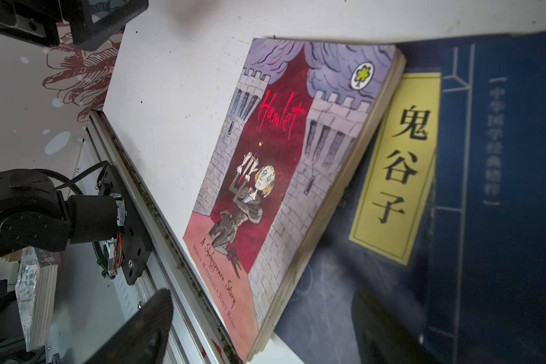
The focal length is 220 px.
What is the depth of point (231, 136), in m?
0.203
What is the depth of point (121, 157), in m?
0.403
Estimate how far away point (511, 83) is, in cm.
8.8
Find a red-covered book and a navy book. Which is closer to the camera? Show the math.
Red-covered book: pixel (290, 169), depth ≈ 15.0 cm
Navy book: pixel (512, 252), depth ≈ 8.5 cm
Compare the depths: 8.5 < 15.0
Closer to the camera: navy book
